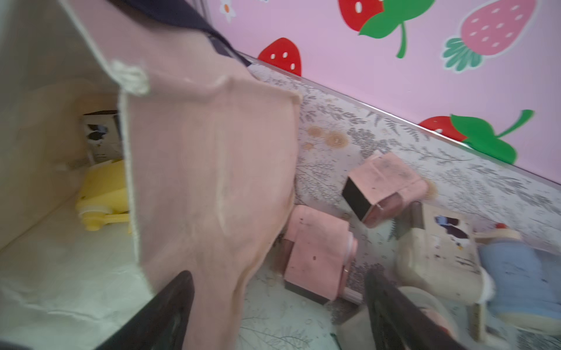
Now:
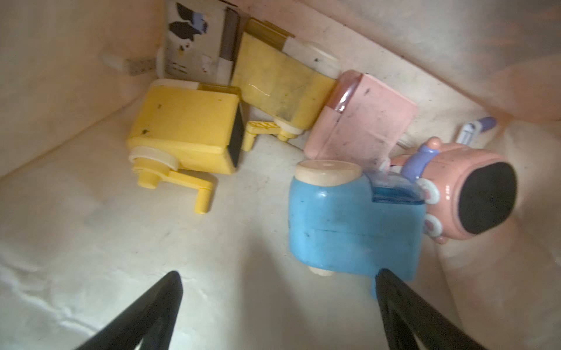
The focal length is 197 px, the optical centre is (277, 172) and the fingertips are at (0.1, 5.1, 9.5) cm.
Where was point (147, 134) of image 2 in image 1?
[85, 198]
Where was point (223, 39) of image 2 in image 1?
[118, 131]
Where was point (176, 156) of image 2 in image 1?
[108, 205]
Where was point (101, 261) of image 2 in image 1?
[69, 279]
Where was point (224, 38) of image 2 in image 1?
[119, 130]
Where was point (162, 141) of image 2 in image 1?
[94, 198]
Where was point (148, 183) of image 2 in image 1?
[93, 226]
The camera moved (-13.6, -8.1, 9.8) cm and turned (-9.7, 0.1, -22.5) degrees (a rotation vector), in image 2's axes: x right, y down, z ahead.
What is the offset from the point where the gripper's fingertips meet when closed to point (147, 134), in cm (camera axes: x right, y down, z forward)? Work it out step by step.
In image 1: (85, 198)
Lens distortion: small
Without the rotation = (85, 198) rotated by (9.7, -0.1, 22.5) degrees = (91, 88)
Disparity in x = 91 − 147 = -56 px
Pixels from centre = 91 − 277 = -186 px
Depth = (focal length × move right − pixels from centre × move ahead) ÷ disparity = (197 × (-13.6) − (-186) × 9.8) ÷ (-56) = (-2679.2 − (-1822.8)) ÷ (-56) = -856.4 ÷ (-56) = 15.3 cm
Right of the camera ≈ -10.1 cm
Down from the camera ≈ -2.8 cm
From the fingertips = (right, down, depth) − fingertips = (-10.1, -2.8, 15.3) − (0.1, 5.1, 9.5) = (-10.2, -7.9, 5.8) cm
Between the fingers? no
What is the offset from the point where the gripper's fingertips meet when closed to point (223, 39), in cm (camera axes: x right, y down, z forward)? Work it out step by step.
In image 1: (118, 131)
Lens distortion: small
Without the rotation = (118, 131) rotated by (9.7, -0.1, 22.5) degrees = (142, 31)
Disparity in x = 142 − 223 = -81 px
Pixels from centre = 142 − 277 = -135 px
Depth = (focal length × move right − pixels from centre × move ahead) ÷ disparity = (197 × (-13.6) − (-135) × 9.8) ÷ (-81) = (-2679.2 − (-1323)) ÷ (-81) = -1356.2 ÷ (-81) = 16.7 cm
Right of the camera ≈ -4.6 cm
Down from the camera ≈ -10.5 cm
From the fingertips = (right, down, depth) − fingertips = (-4.6, -10.5, 16.7) − (0.1, 5.1, 9.5) = (-4.7, -15.6, 7.2) cm
Between the fingers? no
